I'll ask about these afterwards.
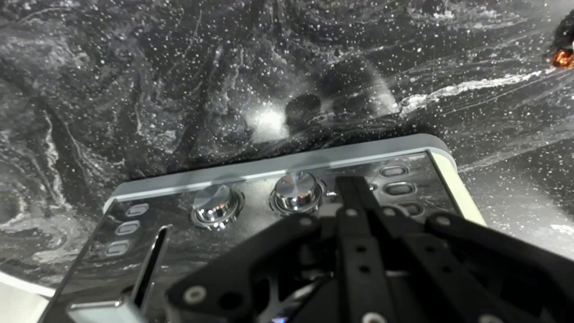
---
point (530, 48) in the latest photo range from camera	8.3 inches
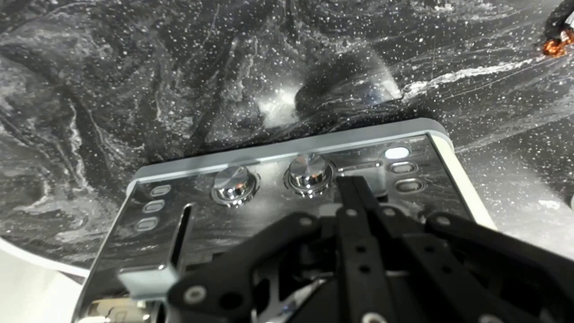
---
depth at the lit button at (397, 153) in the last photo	9.6 inches
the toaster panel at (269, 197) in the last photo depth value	9.3 inches
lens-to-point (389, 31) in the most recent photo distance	8.9 inches
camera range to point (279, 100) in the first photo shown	9.3 inches
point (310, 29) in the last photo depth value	8.9 inches
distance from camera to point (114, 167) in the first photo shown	10.8 inches
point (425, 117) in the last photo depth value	10.6 inches
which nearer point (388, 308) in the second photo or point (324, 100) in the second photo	point (388, 308) in the second photo
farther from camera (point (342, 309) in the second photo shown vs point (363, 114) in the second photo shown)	point (363, 114) in the second photo shown
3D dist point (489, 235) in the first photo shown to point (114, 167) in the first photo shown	10.6 inches
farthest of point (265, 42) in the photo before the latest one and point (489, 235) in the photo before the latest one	point (265, 42) in the photo before the latest one
